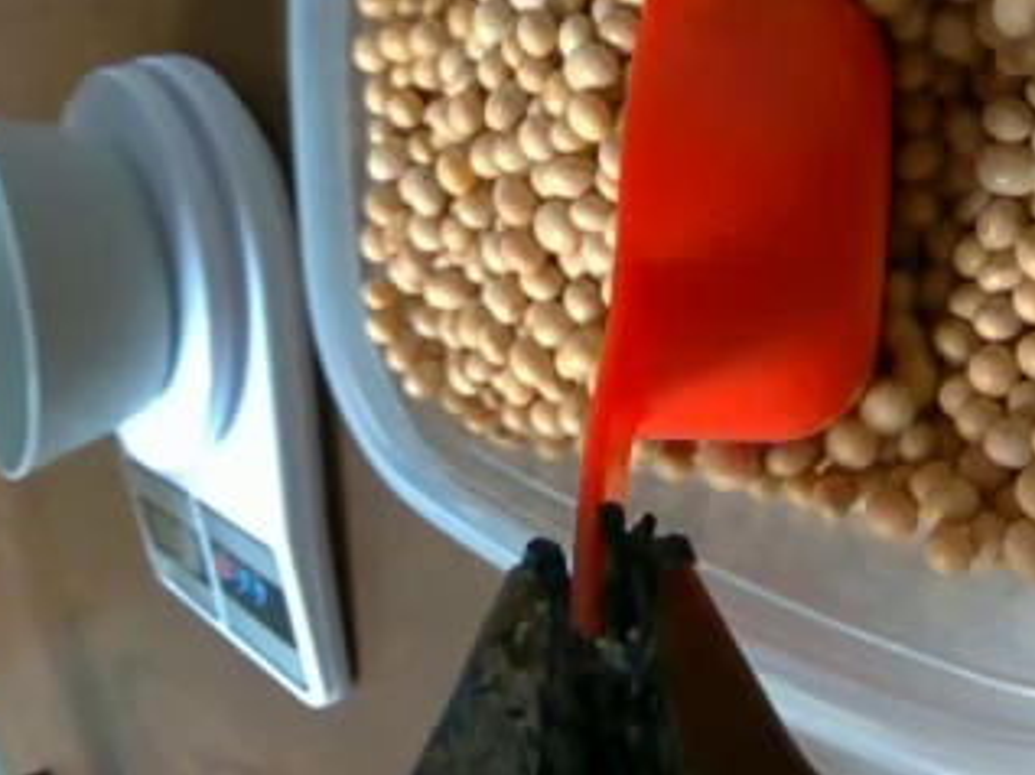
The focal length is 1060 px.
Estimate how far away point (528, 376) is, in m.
0.17
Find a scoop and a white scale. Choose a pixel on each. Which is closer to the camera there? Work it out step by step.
Scoop: at (756, 112), depth ~ 11.9 cm
White scale: at (222, 444), depth ~ 35.6 cm
Comparison: 11.9 < 35.6
Closer to the camera: scoop
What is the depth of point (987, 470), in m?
0.13
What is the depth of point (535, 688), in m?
0.07
